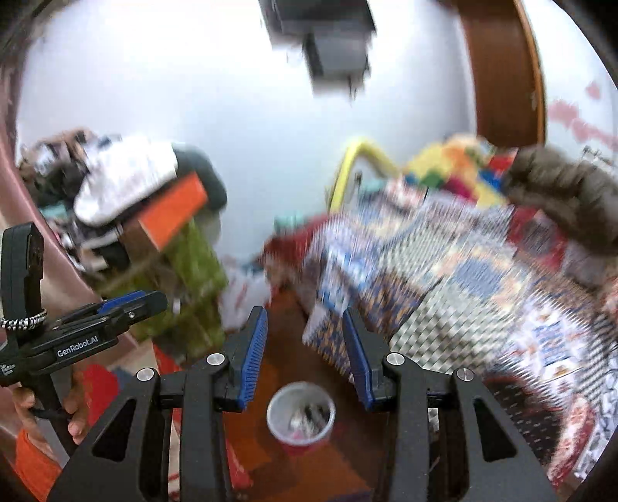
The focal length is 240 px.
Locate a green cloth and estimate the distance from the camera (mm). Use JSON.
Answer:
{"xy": [193, 270], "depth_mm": 720}

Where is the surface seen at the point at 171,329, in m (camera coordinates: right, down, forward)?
(-0.549, 0.311, 0.856)

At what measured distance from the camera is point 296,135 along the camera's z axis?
3.865 feet

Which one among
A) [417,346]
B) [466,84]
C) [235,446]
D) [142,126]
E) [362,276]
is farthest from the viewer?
[466,84]

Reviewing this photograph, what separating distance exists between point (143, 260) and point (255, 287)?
0.557 meters

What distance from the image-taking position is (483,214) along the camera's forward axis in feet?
1.893

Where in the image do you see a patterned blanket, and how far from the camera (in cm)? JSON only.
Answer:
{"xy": [464, 293], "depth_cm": 39.7}

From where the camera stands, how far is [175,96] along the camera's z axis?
0.785 meters

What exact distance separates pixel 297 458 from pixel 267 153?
1.333 metres

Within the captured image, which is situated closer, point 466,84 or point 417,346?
point 417,346

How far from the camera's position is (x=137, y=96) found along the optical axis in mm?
683

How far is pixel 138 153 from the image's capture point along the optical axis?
55.8 centimetres

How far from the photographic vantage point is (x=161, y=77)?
2.288 ft

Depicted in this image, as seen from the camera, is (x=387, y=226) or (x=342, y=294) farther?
(x=387, y=226)

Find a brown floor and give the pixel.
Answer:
(309, 475)

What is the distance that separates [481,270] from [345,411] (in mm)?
606

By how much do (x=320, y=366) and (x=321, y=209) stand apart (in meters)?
0.953

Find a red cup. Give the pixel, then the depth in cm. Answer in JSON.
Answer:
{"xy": [300, 417], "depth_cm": 66.0}

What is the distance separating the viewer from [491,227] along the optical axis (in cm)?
54.0

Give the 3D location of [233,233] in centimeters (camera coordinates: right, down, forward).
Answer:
(-37.1, -11.8, 125.2)

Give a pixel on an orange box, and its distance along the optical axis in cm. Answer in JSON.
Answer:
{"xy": [174, 212], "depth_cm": 58.5}

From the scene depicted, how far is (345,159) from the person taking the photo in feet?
4.444
